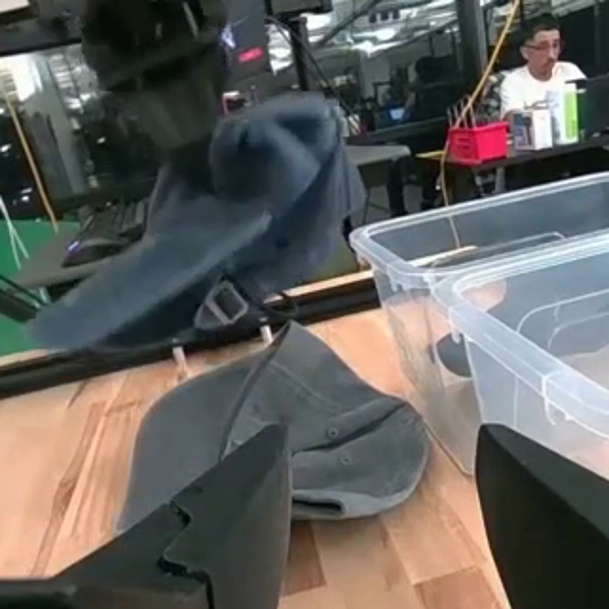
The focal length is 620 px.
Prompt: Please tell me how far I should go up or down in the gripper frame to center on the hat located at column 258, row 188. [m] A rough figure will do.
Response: 0.02m up

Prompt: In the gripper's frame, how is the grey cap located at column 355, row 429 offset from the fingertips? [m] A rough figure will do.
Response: 0.01m right / 0.17m down / 0.32m forward

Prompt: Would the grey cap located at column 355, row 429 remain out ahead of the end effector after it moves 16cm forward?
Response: Yes

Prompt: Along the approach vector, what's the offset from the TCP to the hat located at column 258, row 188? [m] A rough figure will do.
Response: 0.20m

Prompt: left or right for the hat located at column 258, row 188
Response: Left

